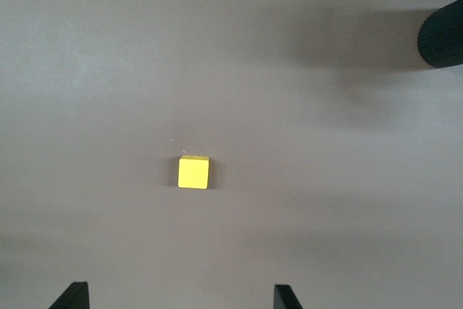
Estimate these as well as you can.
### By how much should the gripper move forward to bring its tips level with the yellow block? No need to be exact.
37 cm

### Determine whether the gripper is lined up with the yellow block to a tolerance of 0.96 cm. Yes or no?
no

